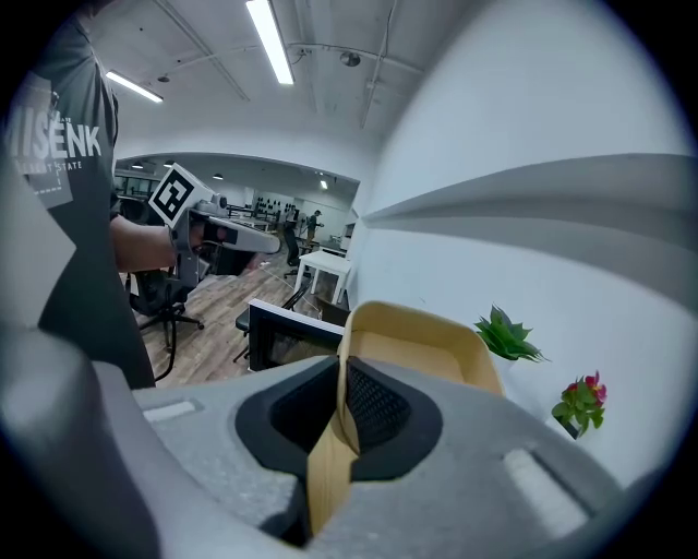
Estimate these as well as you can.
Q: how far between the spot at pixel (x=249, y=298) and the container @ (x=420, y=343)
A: 2.42 m
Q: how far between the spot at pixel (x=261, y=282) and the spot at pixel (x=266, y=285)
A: 0.15 m
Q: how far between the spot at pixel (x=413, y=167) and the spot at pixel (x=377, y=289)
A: 1.04 m
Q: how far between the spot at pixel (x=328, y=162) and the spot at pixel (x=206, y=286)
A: 2.80 m
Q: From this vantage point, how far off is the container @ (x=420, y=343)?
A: 0.15 m
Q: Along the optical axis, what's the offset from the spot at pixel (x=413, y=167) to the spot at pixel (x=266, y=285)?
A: 1.69 m
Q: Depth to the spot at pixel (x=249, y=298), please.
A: 2.08 m
